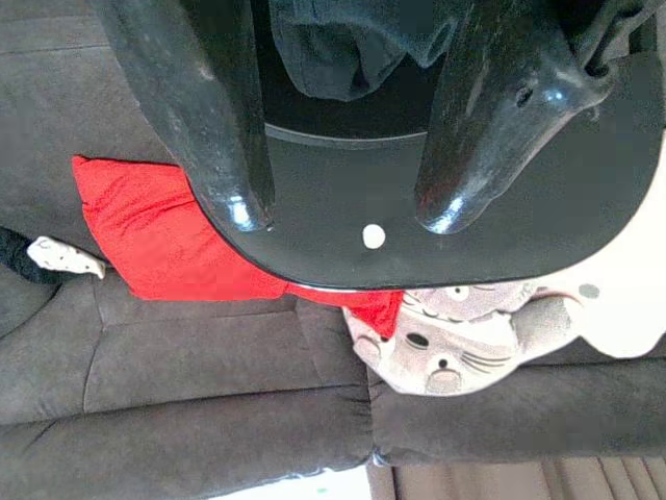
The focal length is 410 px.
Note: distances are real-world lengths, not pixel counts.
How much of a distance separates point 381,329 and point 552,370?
417 millimetres

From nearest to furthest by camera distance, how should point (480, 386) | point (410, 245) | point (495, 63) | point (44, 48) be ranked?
1. point (495, 63)
2. point (410, 245)
3. point (44, 48)
4. point (480, 386)

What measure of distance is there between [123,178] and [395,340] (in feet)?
1.77

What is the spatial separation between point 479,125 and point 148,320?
2.996 feet

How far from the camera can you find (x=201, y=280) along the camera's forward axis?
0.76 meters

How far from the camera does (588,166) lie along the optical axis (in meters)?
0.36

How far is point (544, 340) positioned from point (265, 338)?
0.54 m

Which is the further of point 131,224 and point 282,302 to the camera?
point 282,302

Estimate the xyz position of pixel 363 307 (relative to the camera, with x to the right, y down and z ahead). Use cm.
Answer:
(5.6, 10.1, 78.8)

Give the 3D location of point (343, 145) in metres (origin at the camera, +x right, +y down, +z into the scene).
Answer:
(0.007, -0.074, 0.280)

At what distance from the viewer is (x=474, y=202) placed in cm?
8.5

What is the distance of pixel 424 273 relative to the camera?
1.159ft

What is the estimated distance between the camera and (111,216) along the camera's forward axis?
621mm

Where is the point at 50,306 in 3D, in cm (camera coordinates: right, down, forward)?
(-60.7, 11.2, 88.0)

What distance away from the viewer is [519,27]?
0.190 ft

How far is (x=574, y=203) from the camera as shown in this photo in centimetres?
35.9

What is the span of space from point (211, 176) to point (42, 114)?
24.13 inches

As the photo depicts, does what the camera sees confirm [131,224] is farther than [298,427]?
No

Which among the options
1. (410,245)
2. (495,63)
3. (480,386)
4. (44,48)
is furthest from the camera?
(480,386)

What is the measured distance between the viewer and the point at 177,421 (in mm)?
873

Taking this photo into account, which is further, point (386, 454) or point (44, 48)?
point (386, 454)

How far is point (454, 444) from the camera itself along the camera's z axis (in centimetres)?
89.2

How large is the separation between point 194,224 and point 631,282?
730 millimetres
